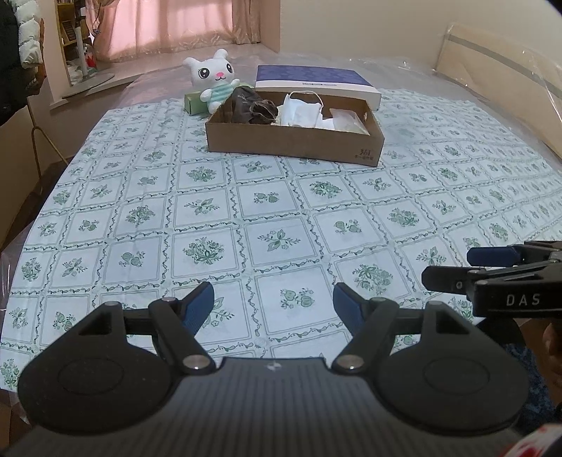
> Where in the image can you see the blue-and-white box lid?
<316, 78>
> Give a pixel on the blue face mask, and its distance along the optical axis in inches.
Not visible.
